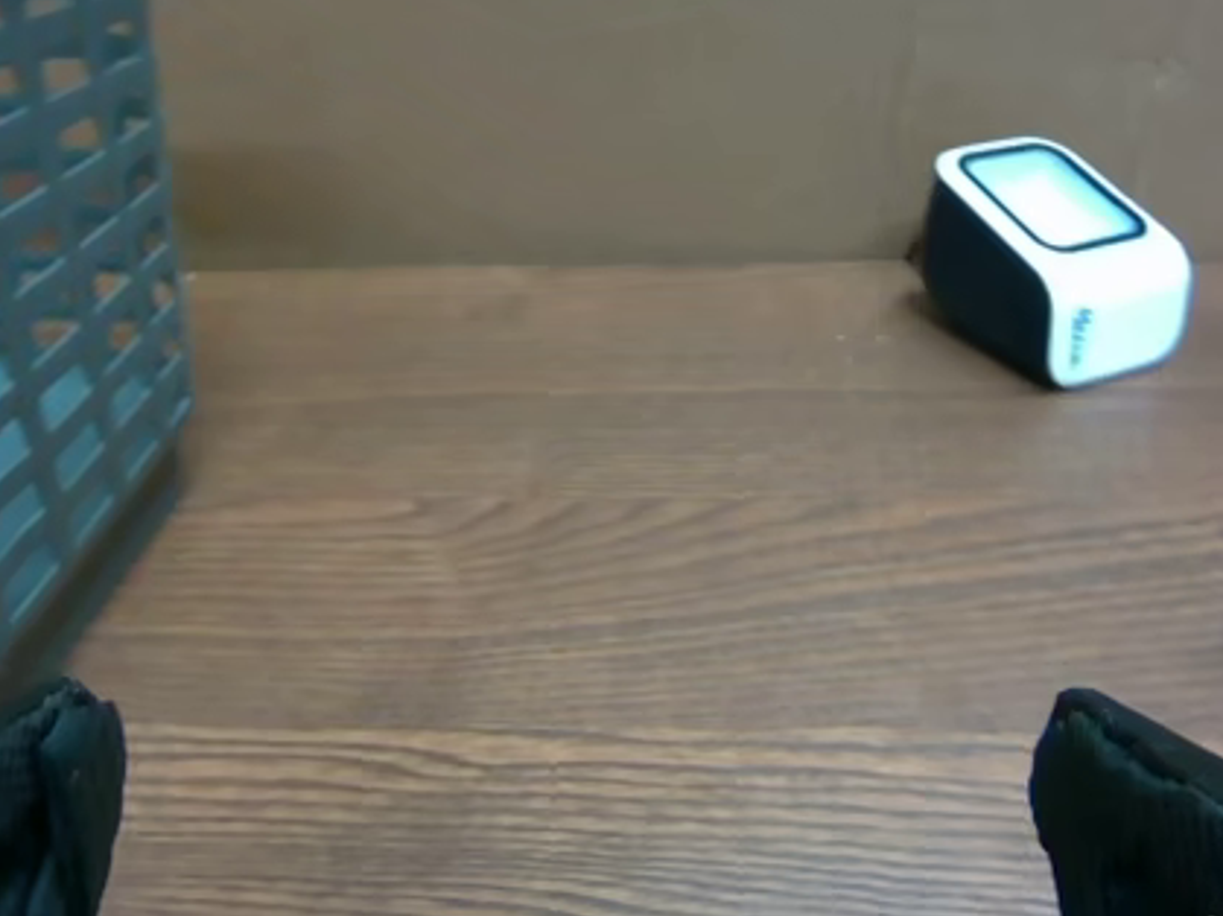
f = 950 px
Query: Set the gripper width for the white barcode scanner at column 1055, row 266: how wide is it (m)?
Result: 0.144 m.
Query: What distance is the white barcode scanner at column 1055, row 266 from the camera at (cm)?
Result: 44.8 cm.
